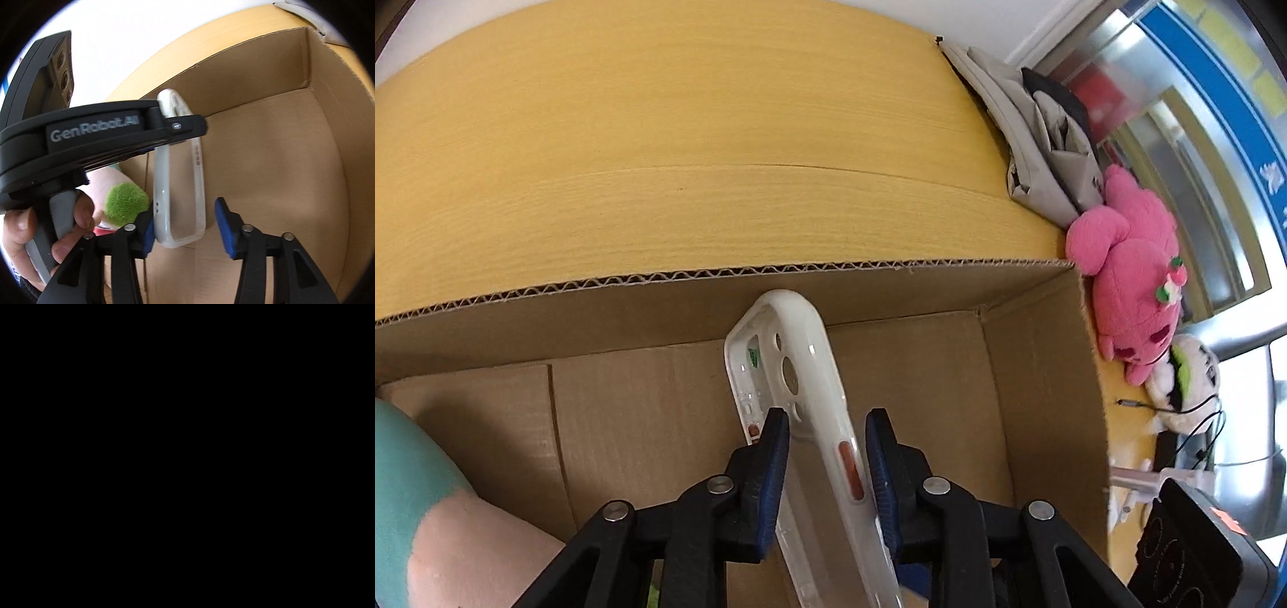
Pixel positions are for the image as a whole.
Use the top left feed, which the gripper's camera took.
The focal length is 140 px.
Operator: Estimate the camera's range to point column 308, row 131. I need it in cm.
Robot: 9.6 centimetres
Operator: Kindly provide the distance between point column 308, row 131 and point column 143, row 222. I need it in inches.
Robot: 6.0 inches
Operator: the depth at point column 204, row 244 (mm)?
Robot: 123 millimetres
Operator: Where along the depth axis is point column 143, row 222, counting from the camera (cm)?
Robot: 8.1 centimetres
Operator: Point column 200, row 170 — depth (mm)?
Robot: 143 millimetres
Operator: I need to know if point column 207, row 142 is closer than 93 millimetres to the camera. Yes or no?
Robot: No
